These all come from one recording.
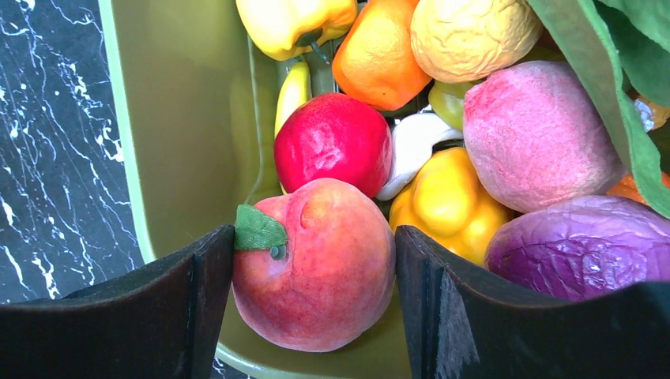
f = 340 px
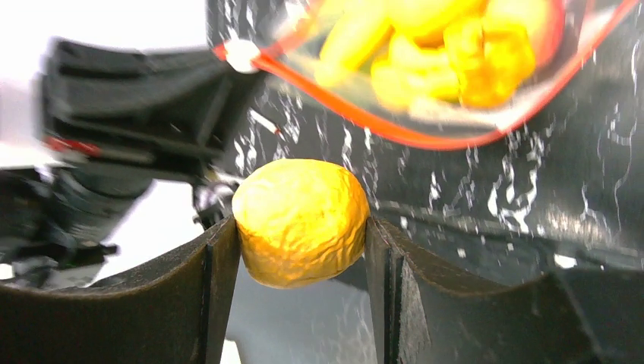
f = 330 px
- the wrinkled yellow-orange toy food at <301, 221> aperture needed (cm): 5.3
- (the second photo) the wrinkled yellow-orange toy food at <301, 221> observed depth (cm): 12.4
